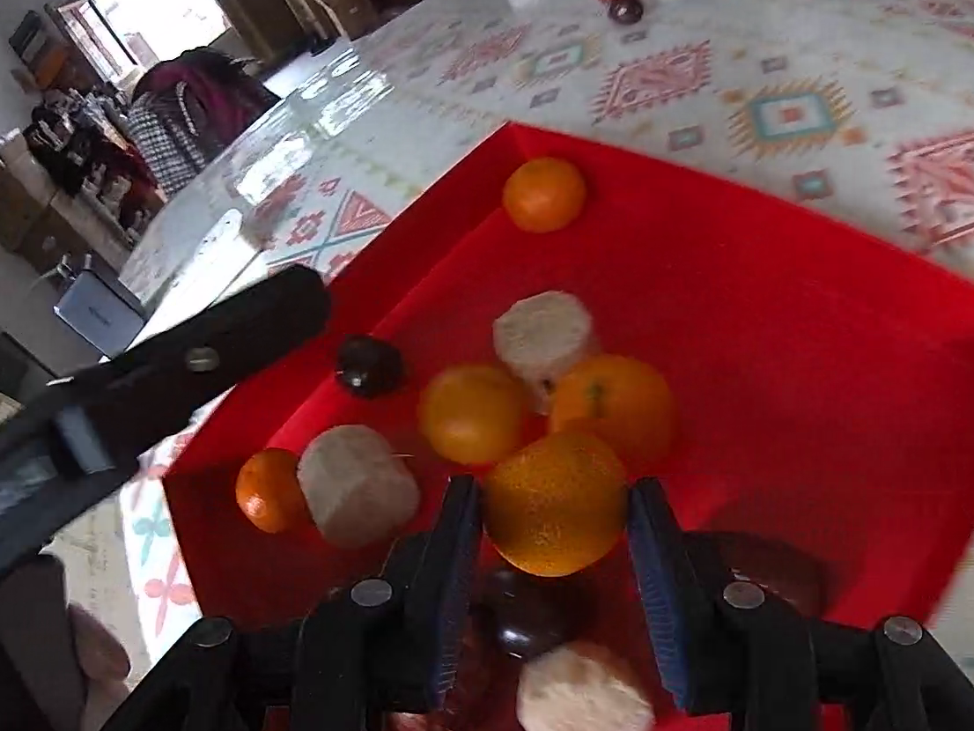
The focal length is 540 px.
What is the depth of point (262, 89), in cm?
107.3
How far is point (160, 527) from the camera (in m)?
0.225
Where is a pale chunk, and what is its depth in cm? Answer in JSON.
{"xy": [583, 708], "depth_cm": 10.4}
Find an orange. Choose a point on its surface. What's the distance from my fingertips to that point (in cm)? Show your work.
Where the fingertips would meet: at (552, 499), depth: about 12.9 cm
Orange: at (553, 513), depth: about 10.9 cm
Ahead = object depth - fingertip depth = 10.9 - 12.9 = -2.0 cm
Right of the fingertips: about 0.0 cm
Down from the fingertips: about -0.3 cm
Straight-line distance = sqrt(ahead^2 + right^2 + down^2) = sqrt((-2.0)^2 + 0.0^2 + (-0.3)^2) = 2.0 cm
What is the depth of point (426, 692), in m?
0.066
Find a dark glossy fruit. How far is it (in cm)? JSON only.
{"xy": [529, 615], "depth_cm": 12.4}
